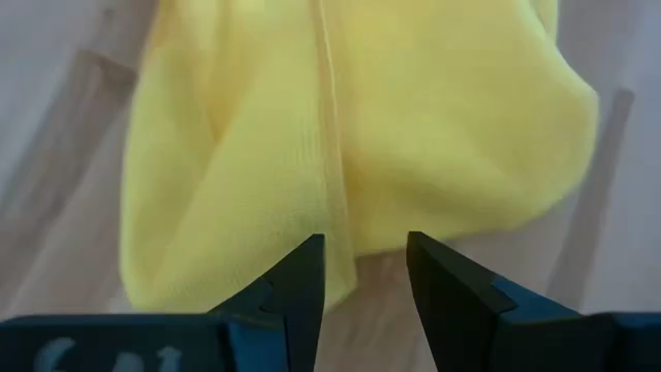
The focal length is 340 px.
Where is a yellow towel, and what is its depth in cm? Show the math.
Position in the image: (362, 120)
Edges: (126, 156), (589, 156)
Size in the image = 589 - 126 = 463 px
Physical size ~ 18.3 cm
Depth = focal length * physical size / size in the image = 340 * 18.3 / 463 = 13.4 cm
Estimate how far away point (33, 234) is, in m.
0.160
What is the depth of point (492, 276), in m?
0.073
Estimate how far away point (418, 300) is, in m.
0.094
